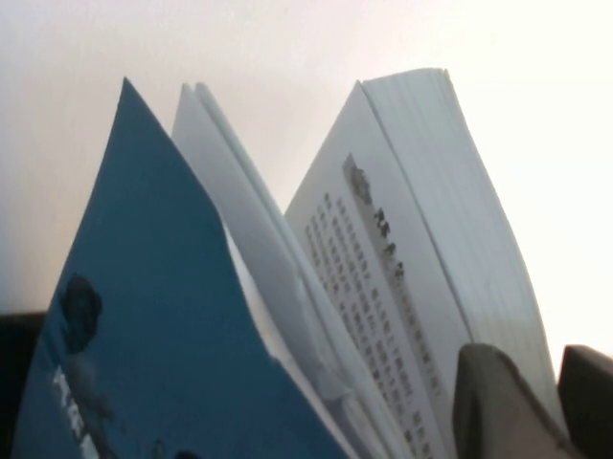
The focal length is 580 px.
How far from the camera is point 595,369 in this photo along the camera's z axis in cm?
9.8

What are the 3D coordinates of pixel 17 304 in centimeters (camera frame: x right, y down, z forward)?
(-15.8, 3.7, 32.4)

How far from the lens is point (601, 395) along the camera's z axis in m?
0.096

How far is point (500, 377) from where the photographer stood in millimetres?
94

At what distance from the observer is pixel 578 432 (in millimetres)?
104

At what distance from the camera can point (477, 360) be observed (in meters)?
0.102

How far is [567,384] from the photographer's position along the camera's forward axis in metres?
0.108

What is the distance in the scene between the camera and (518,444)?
0.076 m

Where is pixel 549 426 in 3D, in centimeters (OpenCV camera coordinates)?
(3.4, 2.6, 8.0)

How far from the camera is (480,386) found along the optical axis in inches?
3.66

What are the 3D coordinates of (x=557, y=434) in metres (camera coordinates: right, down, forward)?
(0.034, 0.026, 0.078)

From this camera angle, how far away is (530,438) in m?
0.077
